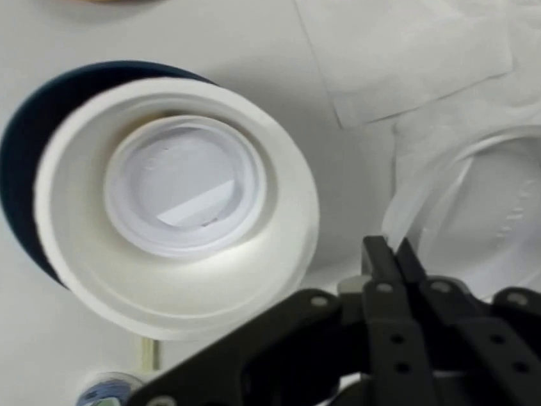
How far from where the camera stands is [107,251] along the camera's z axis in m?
0.294

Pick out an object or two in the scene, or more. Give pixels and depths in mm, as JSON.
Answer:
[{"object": "white bowl", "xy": [198, 289], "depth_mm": 304}, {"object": "dark blue bowl", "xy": [26, 168], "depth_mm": 282}, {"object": "translucent white lid", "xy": [506, 213], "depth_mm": 179}]

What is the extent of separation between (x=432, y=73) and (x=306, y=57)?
0.278 ft

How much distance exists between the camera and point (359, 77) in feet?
1.019

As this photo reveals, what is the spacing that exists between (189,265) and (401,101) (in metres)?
0.181

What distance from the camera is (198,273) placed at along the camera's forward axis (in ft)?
1.015

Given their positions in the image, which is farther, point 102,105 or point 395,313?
point 102,105

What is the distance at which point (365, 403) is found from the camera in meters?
0.085

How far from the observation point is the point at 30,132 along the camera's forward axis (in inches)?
10.63

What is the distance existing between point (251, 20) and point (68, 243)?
171mm

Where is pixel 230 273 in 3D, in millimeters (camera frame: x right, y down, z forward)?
(-25, 46, 305)

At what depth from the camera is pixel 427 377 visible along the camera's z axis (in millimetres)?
85

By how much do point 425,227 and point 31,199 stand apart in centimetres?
23.2

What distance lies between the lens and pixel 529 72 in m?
0.307

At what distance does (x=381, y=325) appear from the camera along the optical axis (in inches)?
4.01

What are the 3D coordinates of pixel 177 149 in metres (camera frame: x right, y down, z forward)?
(-0.054, -0.031, 0.280)

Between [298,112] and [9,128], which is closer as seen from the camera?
[9,128]

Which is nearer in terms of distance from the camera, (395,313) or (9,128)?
(395,313)
